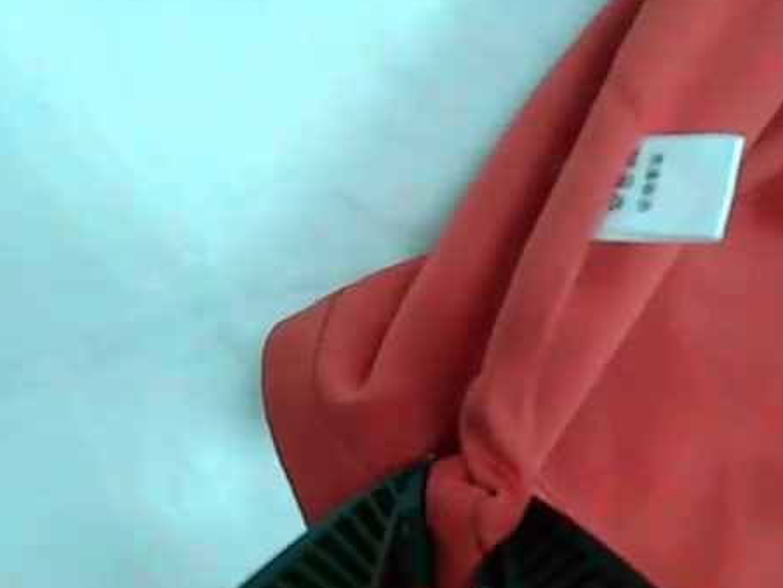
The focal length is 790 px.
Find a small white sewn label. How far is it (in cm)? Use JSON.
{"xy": [670, 188], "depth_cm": 12.6}
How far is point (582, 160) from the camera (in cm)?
12.4
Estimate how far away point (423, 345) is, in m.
0.13
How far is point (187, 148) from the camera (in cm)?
13.9
